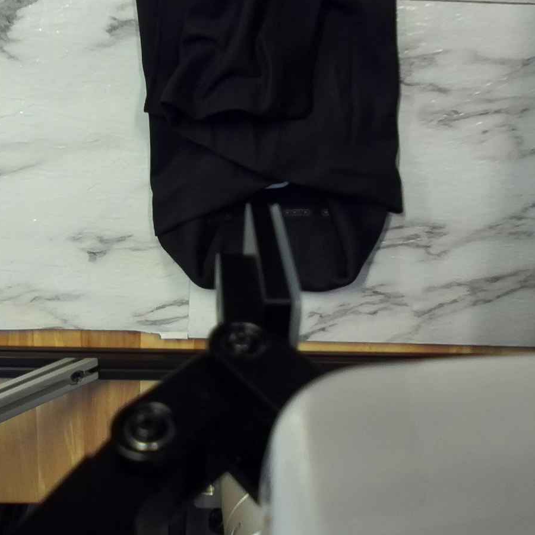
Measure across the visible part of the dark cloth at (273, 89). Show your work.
Actual size ≈ 18.6 cm
Endpoints: (146, 95), (398, 84)
Apparent size = sqrt((398 - 146)^2 + (95 - 84)^2) = 252 px
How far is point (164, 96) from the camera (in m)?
0.430
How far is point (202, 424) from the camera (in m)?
0.097
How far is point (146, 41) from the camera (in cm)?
45.8
